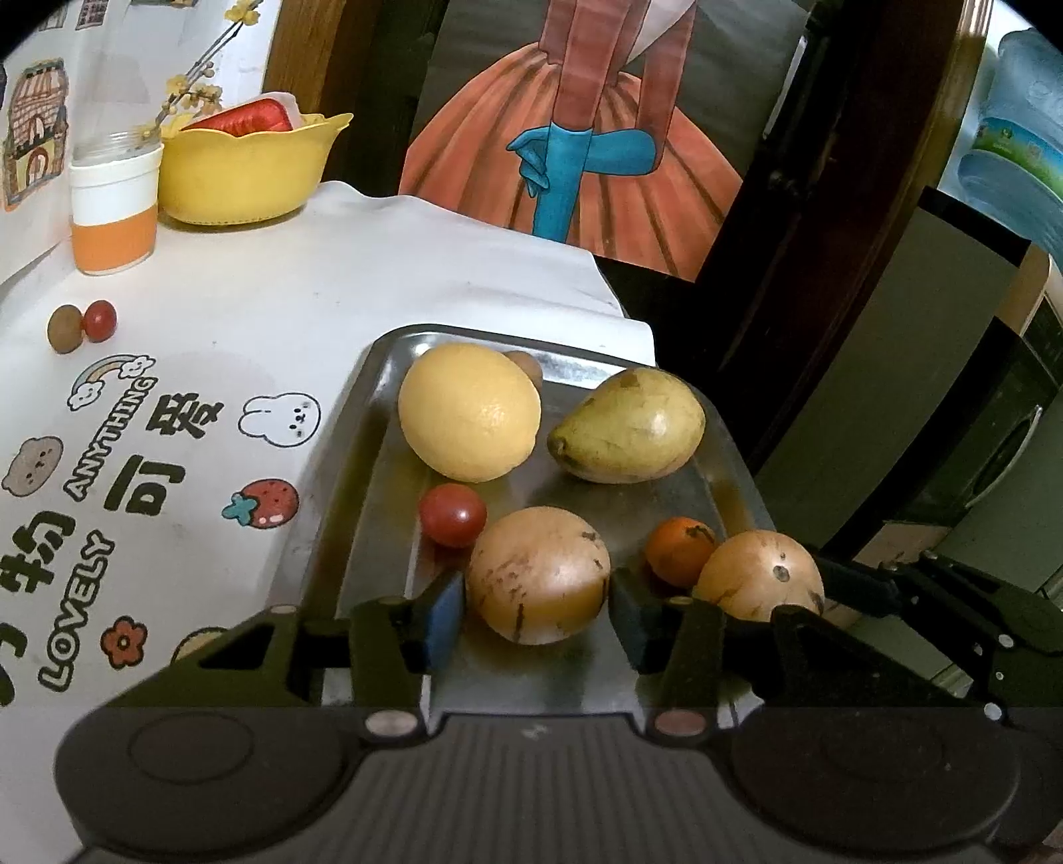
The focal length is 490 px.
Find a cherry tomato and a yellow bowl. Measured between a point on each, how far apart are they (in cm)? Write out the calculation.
Cherry tomato: pixel (452, 511), depth ≈ 17.3 cm
Yellow bowl: pixel (216, 178), depth ≈ 28.9 cm
Gap across the image ≈ 33.8 cm
Depth gap = 28.9 − 17.3 = 11.6 cm
Total distance = √(gap across the image² + depth gap²) = √(33.8² + 11.6²) = 35.7 cm
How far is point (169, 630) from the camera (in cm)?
12.0
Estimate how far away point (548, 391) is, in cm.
28.1
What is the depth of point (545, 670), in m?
0.156
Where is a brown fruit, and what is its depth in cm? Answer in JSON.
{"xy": [758, 571], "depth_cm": 15.2}
